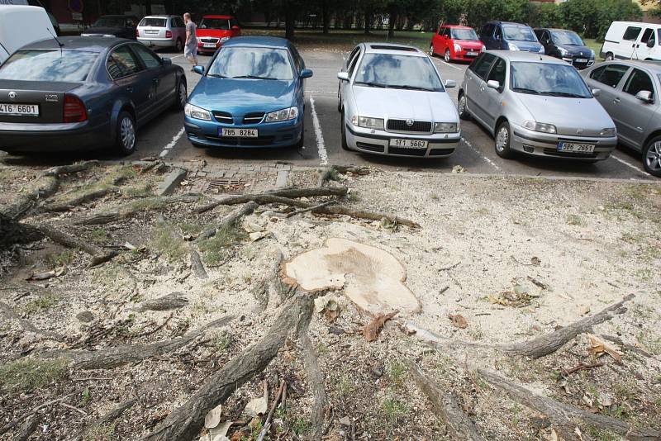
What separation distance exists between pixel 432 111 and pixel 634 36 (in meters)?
19.8

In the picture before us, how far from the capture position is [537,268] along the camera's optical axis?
4688mm

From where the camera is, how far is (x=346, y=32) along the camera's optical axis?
41.2 meters

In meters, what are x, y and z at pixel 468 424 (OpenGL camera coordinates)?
(0.81, -1.20, -2.76)

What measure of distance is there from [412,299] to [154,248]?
8.26ft

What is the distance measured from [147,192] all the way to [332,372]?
3.86 m

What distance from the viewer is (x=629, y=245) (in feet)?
17.9

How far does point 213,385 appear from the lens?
2920mm

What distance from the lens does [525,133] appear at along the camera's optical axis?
7.88 metres

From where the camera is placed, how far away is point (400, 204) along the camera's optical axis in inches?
240

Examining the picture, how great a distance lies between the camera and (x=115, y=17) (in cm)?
2345

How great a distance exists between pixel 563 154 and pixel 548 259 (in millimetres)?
3655

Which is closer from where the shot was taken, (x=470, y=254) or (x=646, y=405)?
(x=646, y=405)

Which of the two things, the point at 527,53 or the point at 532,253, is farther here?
the point at 527,53

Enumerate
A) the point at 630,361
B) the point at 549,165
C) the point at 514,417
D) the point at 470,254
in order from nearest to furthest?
1. the point at 514,417
2. the point at 630,361
3. the point at 470,254
4. the point at 549,165

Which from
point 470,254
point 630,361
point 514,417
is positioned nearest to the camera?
point 514,417

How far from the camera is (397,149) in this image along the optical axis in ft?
24.8

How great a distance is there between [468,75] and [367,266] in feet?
26.6

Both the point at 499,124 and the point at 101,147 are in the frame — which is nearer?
the point at 101,147

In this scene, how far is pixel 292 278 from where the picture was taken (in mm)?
4043

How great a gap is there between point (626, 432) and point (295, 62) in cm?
789

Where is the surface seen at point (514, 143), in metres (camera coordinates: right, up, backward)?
(3.18, 1.34, -8.12)

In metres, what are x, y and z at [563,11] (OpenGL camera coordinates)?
(22.22, 19.94, -44.66)
